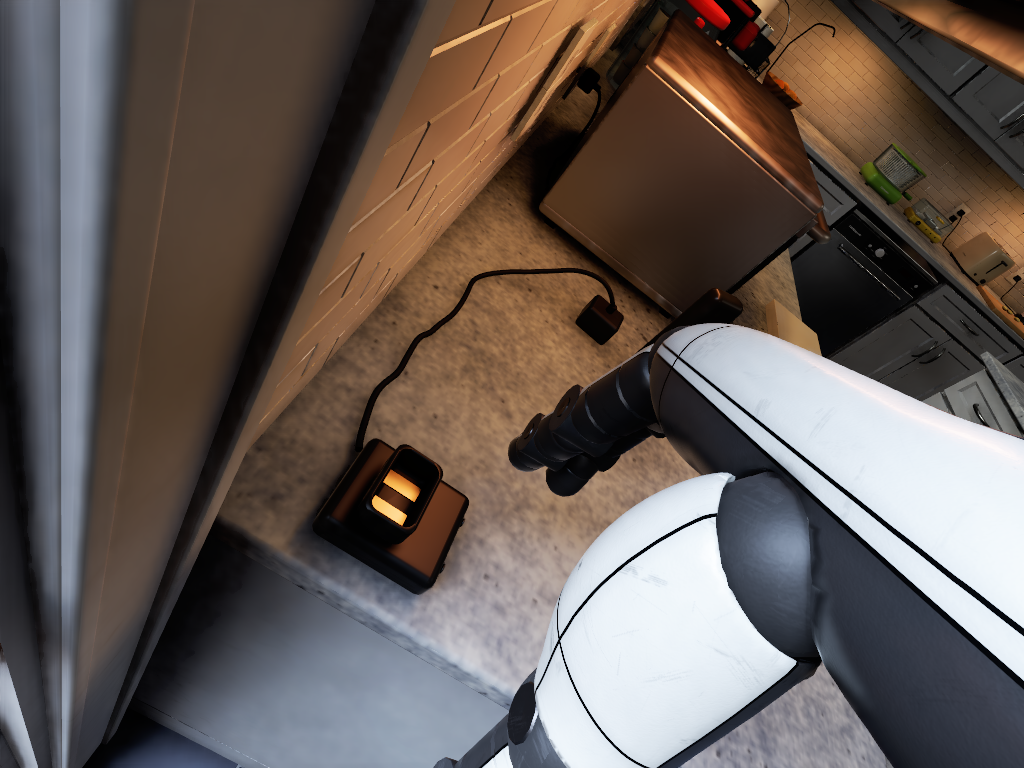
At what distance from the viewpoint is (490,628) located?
40.1 cm

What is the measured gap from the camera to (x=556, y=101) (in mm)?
968

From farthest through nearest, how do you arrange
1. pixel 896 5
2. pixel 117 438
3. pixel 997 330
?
pixel 997 330 > pixel 896 5 > pixel 117 438

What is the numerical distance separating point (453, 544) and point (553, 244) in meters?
0.473

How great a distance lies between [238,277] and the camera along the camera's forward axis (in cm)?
14.3

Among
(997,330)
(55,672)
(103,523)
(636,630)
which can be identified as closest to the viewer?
(636,630)

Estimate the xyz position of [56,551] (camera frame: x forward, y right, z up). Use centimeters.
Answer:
(15.8, -12.9, -4.7)

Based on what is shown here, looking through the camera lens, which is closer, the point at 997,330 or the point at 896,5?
the point at 896,5

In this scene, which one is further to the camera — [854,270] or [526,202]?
[854,270]

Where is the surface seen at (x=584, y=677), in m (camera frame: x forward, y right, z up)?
(0.107, 0.014, -0.056)

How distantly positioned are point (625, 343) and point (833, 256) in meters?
2.720

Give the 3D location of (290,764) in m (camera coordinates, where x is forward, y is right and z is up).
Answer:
(0.875, -0.347, -0.596)

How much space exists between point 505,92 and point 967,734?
40.5cm

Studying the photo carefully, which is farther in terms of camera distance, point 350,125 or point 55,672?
point 55,672

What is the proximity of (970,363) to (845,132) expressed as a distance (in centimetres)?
142.8

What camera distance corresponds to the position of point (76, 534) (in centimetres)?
14.8

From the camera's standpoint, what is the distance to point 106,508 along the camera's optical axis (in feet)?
0.491

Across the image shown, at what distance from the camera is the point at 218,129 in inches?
3.65

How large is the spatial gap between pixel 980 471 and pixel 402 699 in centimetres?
57.5

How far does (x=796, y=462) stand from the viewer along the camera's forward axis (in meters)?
0.096

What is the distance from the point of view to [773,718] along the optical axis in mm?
500

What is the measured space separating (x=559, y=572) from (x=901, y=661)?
409 mm

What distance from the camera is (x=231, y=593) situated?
49.5cm
